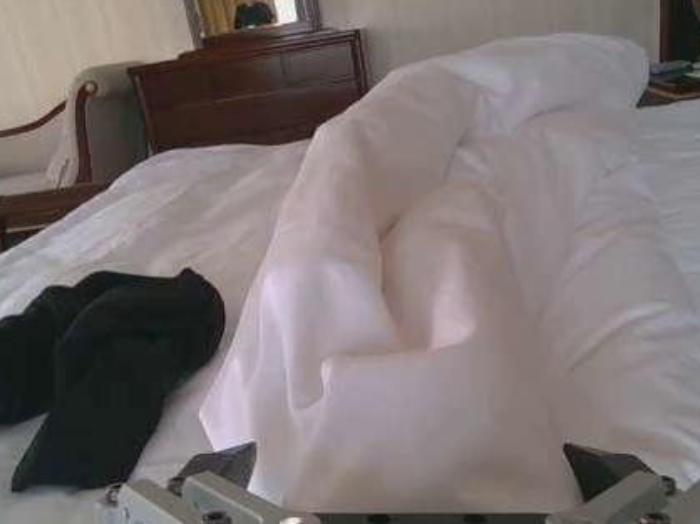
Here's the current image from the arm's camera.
<question>What's the z-distance of the point at (59,158) from the camera? Tell me briefly.</question>
<answer>It's roughly 344 centimetres from the lens.</answer>
<question>What's the z-distance of the T-shirt at (79,360) from the camera? Tell me briefly.</question>
<answer>It's roughly 58 centimetres from the lens.</answer>
<question>What's the z-distance of the point at (640,273) from the camera? Tell me briefly.</question>
<answer>It's roughly 52 centimetres from the lens.</answer>
<question>What's the z-distance of the point at (335,2) from the camera? Tell me briefly.</question>
<answer>It's roughly 359 centimetres from the lens.</answer>
<question>What's the z-distance of the point at (62,268) from the camera? Tell me briefly.</question>
<answer>It's roughly 101 centimetres from the lens.</answer>
<question>What's the z-distance of the point at (518,59) from the camera? Tell me briefly.</question>
<answer>It's roughly 66 centimetres from the lens.</answer>
<question>nearer the camera? the point at (97,113) or the point at (25,66)
Tell me briefly.</question>
<answer>The point at (97,113) is closer.</answer>
<question>The point at (59,158) from the T-shirt at (79,360), distance? Tell me briefly.</question>
<answer>About 318 centimetres apart.</answer>
